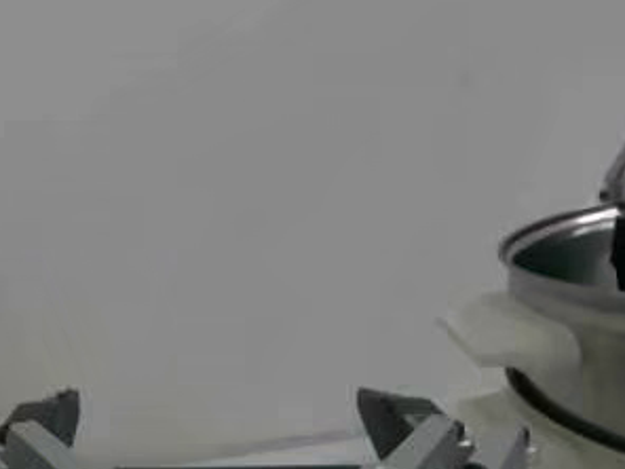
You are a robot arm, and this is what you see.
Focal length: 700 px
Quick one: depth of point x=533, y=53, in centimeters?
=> 66.8 centimeters
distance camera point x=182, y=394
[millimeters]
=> 684 millimeters
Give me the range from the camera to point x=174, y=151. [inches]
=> 25.6 inches
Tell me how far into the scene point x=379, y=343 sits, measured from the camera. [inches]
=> 27.4 inches
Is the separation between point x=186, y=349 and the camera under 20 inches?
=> No
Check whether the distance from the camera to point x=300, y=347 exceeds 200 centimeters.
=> No
